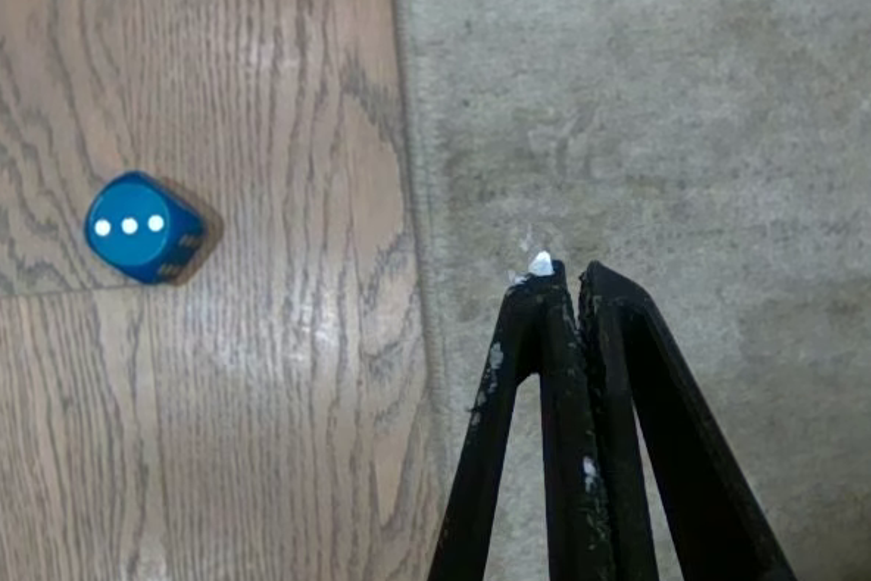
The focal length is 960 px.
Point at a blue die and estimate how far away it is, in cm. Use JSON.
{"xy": [141, 224], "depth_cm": 51.7}
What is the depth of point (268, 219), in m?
0.569
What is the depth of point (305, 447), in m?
0.569
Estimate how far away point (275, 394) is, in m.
0.569
